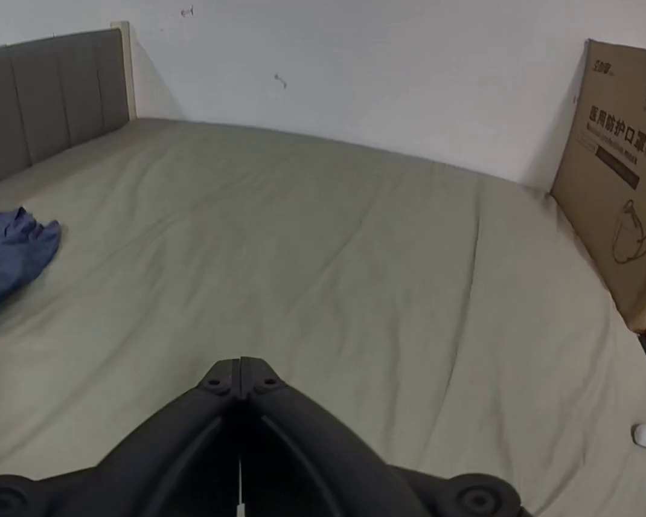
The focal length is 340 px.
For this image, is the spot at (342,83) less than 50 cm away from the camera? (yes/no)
No
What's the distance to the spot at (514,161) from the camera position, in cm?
96.4 cm
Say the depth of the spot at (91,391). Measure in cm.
28.7 cm
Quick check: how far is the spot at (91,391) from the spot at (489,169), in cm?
112.2 cm
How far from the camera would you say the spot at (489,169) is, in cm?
99.6 cm
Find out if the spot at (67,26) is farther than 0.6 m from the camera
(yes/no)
Yes
